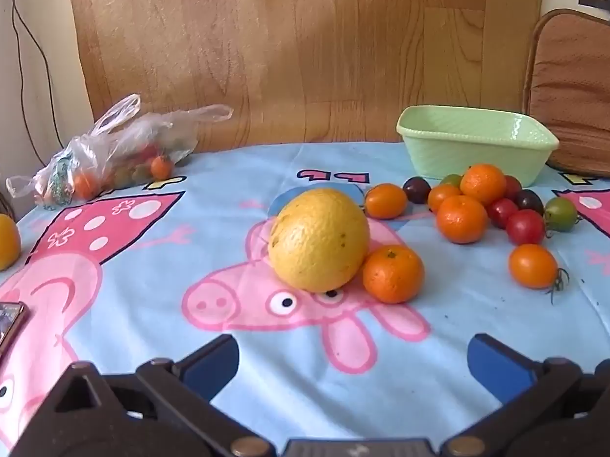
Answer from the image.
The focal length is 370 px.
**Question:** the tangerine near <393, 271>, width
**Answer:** 3.6 centimeters

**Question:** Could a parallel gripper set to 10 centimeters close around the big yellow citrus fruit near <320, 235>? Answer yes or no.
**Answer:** Yes

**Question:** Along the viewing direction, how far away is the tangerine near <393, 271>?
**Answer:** 20.6 centimeters

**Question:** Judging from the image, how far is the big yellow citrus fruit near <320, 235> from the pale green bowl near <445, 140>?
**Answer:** 19.2 centimeters

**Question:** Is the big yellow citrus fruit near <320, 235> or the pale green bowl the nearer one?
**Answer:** The big yellow citrus fruit

